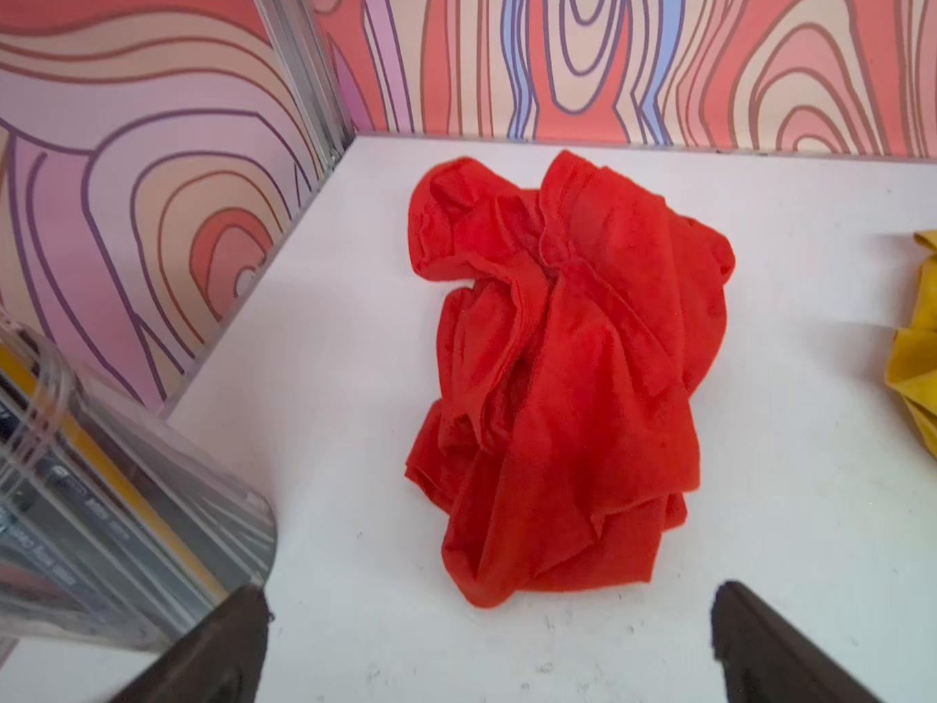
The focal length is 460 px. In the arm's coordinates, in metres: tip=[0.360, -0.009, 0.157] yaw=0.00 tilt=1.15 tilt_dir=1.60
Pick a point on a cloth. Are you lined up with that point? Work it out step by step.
Cloth: pixel (554, 454)
Where the gripper would land if it went straight down: (508, 690)
Gap right in the picture ~ 0.027 m
Gap up in the picture ~ 0.082 m
Picture right, in the arm's axes = (cos(yaw), sin(yaw)) = (cos(0.00), sin(0.00)) = (1.000, 0.000)
Picture up, in the arm's axes = (-sin(yaw), cos(yaw)) = (0.000, 1.000)
Move = gap right * picture right + gap up * picture up = 0.027 * (1.000, 0.000) + 0.082 * (0.000, 1.000) = (0.027, 0.082) m
Goal = tip + move = (0.360, -0.009) + (0.027, 0.082) = (0.387, 0.073) m
Length of the move = sqrt(0.027**2 + 0.082**2) = 0.086 m
Lined up (within 0.02 m)? 0.086 >= 0.02, so no
